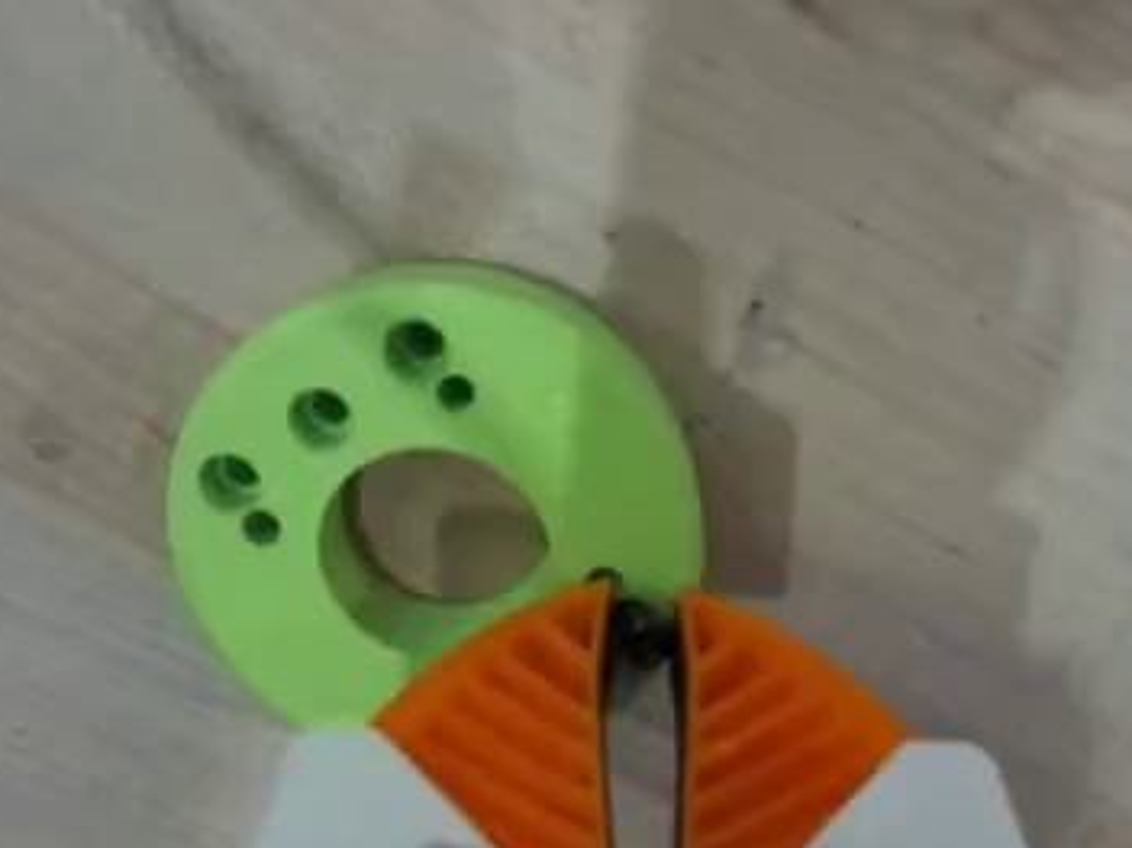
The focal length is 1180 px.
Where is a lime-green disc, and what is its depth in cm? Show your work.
Pixel: (443, 356)
Opposite edges: (179, 570), (653, 383)
Apparent span = √((653 − 179)² + (570 − 383)²) = 510 px
Physical span ≈ 9.0 cm
Depth = focal length × physical span / apparent span = 1180 × 9.0 / 510 = 20.8 cm
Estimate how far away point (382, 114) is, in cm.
19.2
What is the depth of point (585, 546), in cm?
21.1
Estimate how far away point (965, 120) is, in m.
0.195
